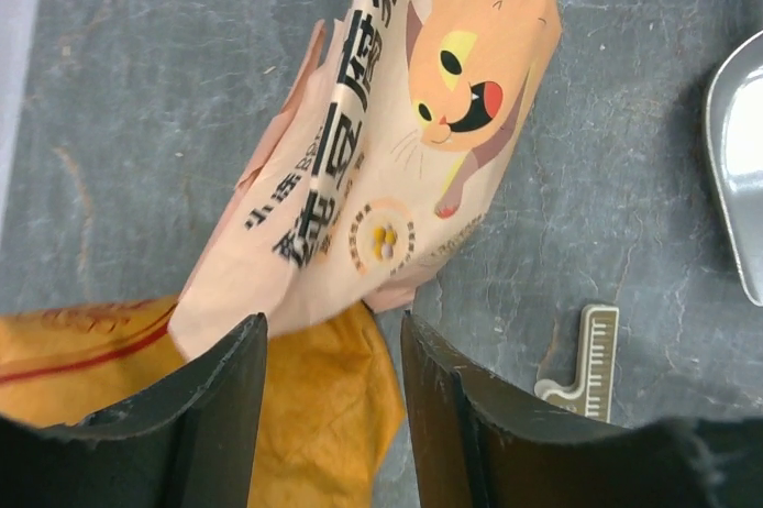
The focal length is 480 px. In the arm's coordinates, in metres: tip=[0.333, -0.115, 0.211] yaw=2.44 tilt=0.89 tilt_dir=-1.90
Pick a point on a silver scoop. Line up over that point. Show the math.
Silver scoop: at (751, 116)
Where the gripper would land: (451, 274)
Offset right in the image ≈ 0.160 m
Offset up in the image ≈ 0.092 m
Image right, in the arm's axes = (cos(yaw), sin(yaw)) = (cos(2.44), sin(2.44)) = (-0.764, 0.645)
Image up, in the arm's axes = (-sin(yaw), cos(yaw)) = (-0.645, -0.764)
Move = offset right * image right + offset up * image up = 0.160 * (-0.764, 0.645) + 0.092 * (-0.645, -0.764) = (-0.182, 0.033) m
Goal = tip + move = (0.333, -0.115) + (-0.182, 0.033) = (0.151, -0.082) m
Distance to move = sqrt((-0.182)^2 + 0.033^2) = 0.185 m
Already lined up (within 0.02 m)? 0.185 >= 0.02, so no
